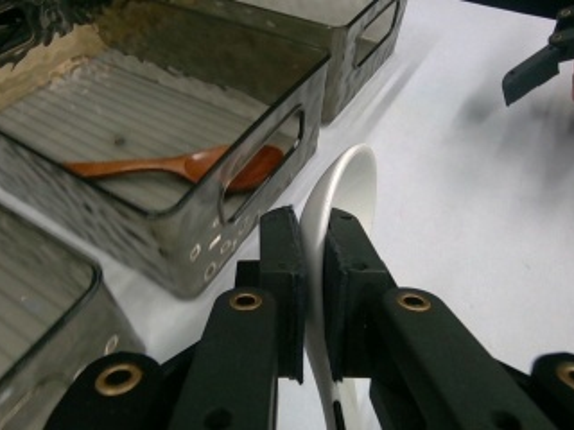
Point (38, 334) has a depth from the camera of 19.1 centimetres.
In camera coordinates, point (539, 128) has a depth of 31.7 centimetres.
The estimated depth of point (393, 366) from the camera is 6.6 centimetres.
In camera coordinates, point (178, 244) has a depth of 16.7 centimetres.
